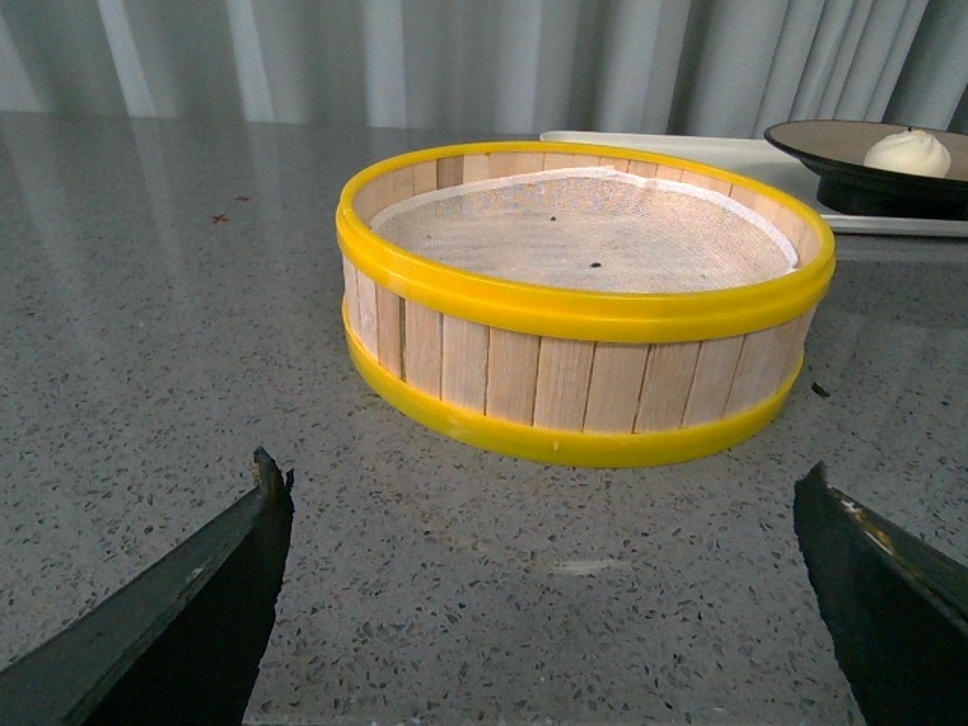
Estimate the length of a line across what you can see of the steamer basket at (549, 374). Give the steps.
True size ≈ 18.0 cm
Edges: (345, 282), (808, 327)
Size in pixels = √((808 − 345)² + (327 − 282)²) = 465 px
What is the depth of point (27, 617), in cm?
15.7
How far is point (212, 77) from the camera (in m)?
0.705
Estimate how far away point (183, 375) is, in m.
0.255
